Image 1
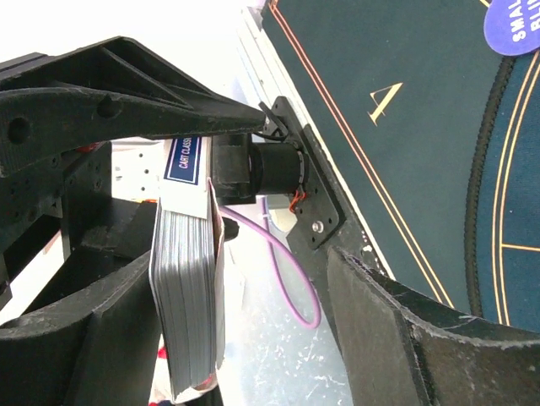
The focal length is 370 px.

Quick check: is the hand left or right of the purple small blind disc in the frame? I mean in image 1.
left

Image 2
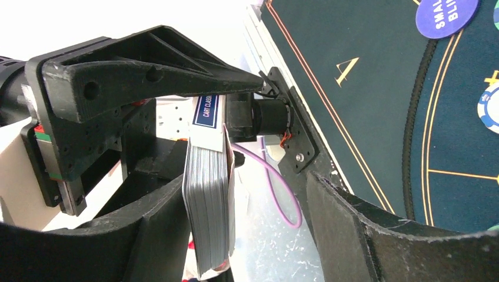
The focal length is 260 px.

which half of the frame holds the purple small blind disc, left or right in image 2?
right

